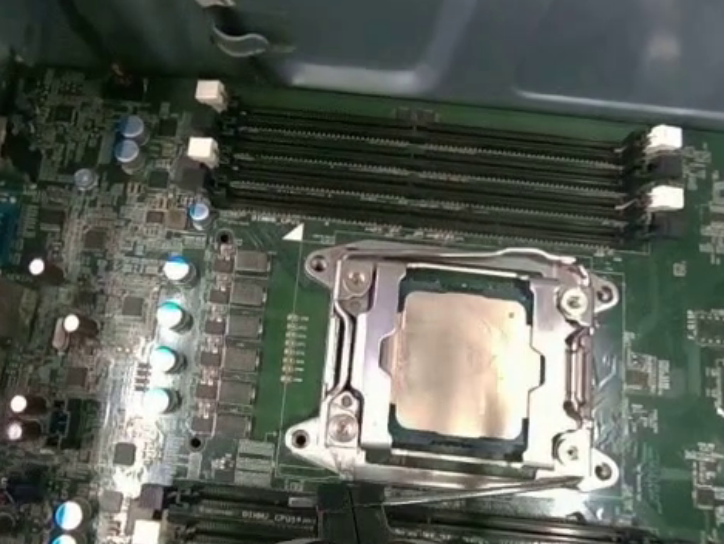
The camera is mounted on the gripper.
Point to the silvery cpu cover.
(354, 346)
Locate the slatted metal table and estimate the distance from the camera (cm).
not visible
